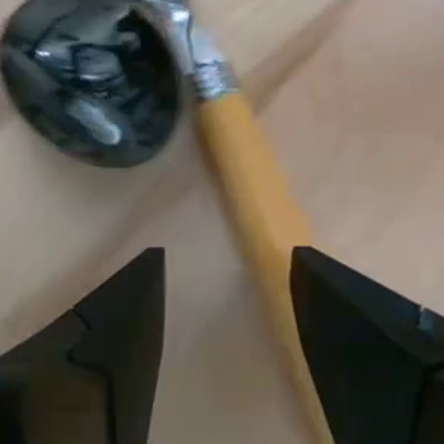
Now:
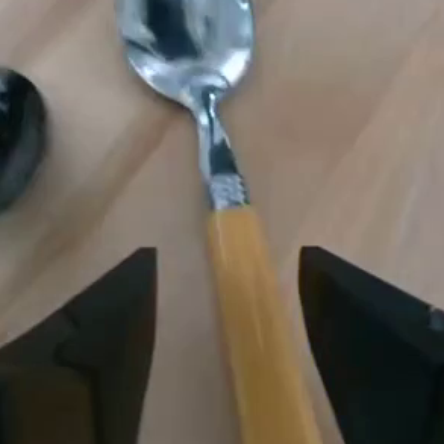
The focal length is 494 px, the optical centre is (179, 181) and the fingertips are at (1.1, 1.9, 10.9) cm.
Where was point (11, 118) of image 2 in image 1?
[142, 54]
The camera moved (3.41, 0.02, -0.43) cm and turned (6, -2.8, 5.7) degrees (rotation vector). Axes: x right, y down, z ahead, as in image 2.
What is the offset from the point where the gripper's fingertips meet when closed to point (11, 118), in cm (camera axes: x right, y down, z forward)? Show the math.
Match in image 1: (142, 54)
Lens distortion: small
With the camera's turn undone = (142, 54) rotated by (-6, 2.8, -5.7) degrees = (157, 111)
Disparity in x = 157 - 11 = 146 px
Pixels from centre = 157 - 179 = -22 px
Depth = (focal length · move right - pixels from centre · move ahead) / disparity = (494 · 3.41 - (-22) · (-0.43)) / 146 = (1684.54 - 9.46) / 146 = 1675.08 / 146 = 11.5 cm
Right of the camera = (x - centre x) · depth / focal length = (11 - 179) · 11.5 / 494 = -3.9 cm
Down from the camera = (y - centre y) · depth / focal length = (118 - 181) · 11.5 / 494 = -1.5 cm
Offset = (right, down, depth) - fingertips = (-3.9, -1.5, 11.5) - (1.1, 1.9, 10.9) = (-5.0, -3.4, 0.6) cm
Would the fingertips close on that exact spot? no
